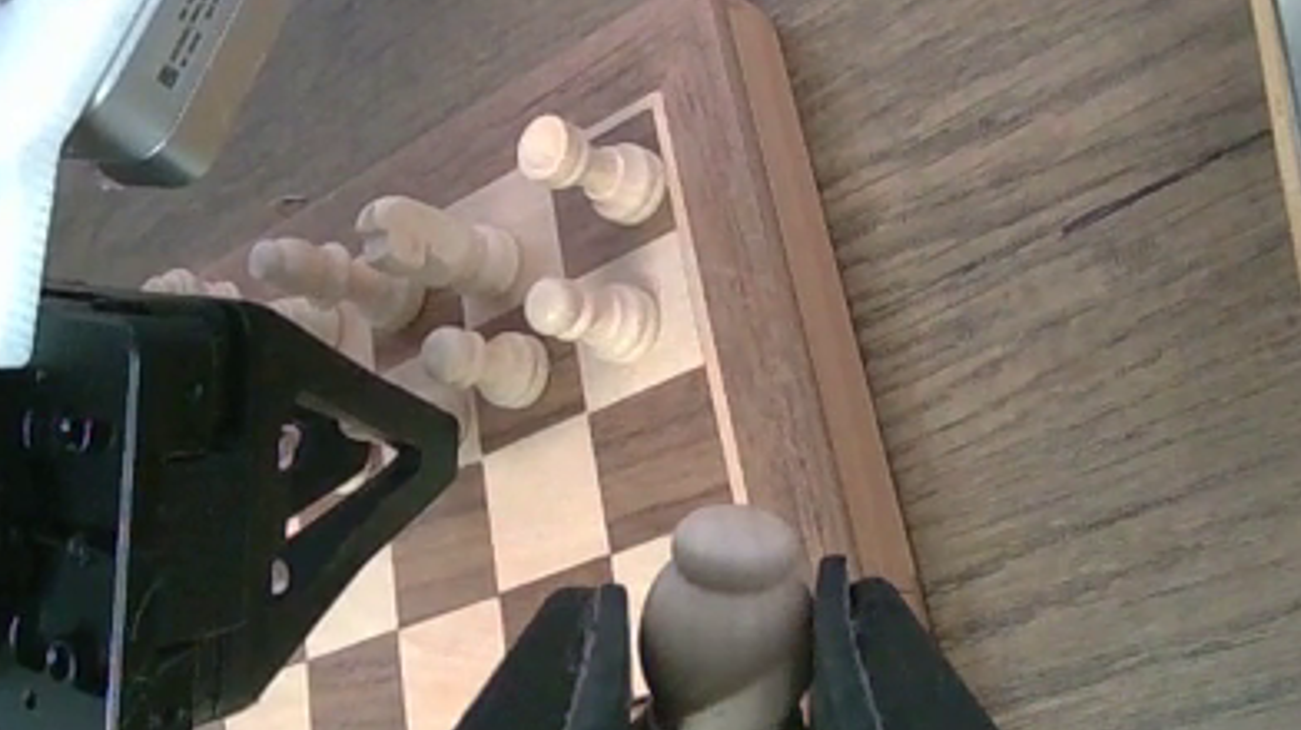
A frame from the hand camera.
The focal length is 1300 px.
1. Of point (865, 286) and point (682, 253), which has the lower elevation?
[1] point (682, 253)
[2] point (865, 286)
2
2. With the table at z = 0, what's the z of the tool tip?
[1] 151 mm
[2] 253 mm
1
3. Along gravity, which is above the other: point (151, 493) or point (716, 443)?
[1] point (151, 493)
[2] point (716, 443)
1
